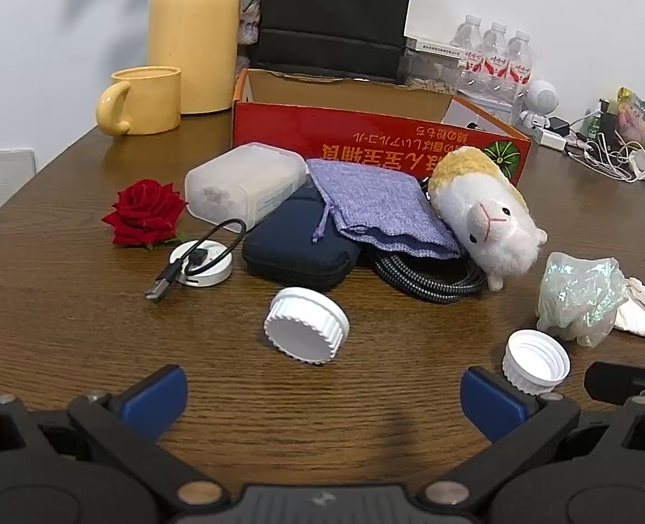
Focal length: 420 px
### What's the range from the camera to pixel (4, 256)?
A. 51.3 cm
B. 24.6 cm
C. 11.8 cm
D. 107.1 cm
B. 24.6 cm

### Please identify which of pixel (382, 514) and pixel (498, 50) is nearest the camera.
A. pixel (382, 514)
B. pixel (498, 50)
A. pixel (382, 514)

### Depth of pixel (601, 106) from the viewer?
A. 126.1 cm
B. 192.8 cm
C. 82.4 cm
C. 82.4 cm

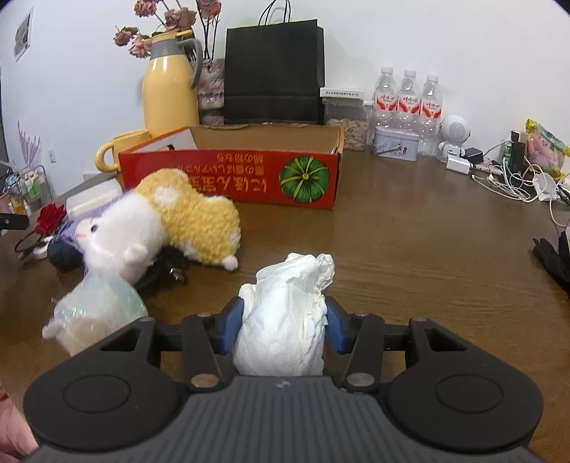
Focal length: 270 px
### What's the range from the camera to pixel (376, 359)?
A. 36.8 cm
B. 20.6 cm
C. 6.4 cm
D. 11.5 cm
C. 6.4 cm

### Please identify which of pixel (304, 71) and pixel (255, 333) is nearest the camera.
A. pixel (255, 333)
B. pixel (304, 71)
A. pixel (255, 333)

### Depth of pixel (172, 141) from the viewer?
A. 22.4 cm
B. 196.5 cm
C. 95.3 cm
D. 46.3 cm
D. 46.3 cm

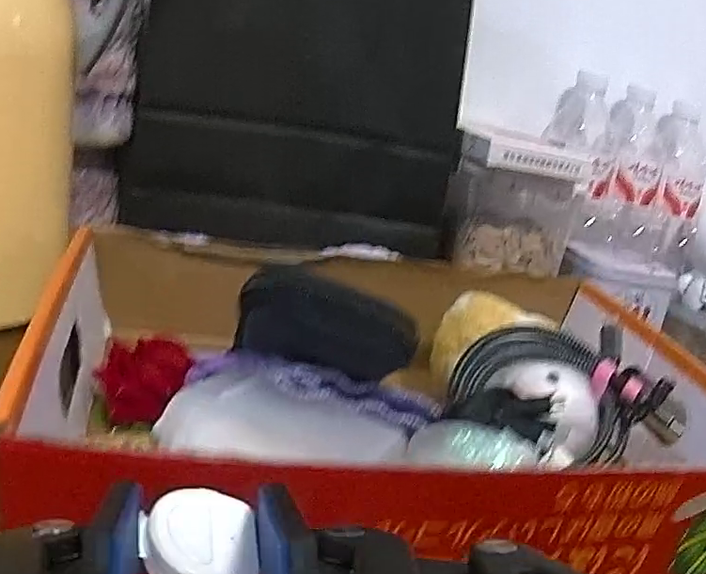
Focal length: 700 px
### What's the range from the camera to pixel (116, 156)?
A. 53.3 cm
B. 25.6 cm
A. 53.3 cm

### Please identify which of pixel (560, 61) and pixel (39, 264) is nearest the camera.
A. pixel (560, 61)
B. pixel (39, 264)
B. pixel (39, 264)

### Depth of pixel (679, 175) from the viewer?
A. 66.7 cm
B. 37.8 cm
A. 66.7 cm

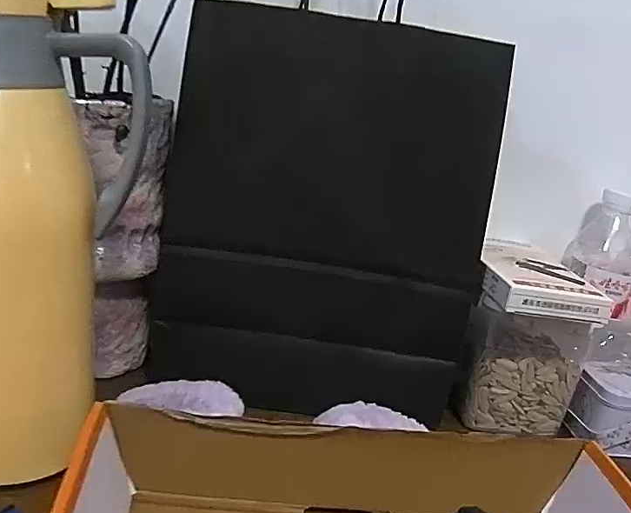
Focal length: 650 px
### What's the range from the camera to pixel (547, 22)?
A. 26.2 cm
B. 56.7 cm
B. 56.7 cm

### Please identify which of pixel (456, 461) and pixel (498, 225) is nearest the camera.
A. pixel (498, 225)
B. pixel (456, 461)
B. pixel (456, 461)

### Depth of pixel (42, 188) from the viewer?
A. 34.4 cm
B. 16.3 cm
A. 34.4 cm

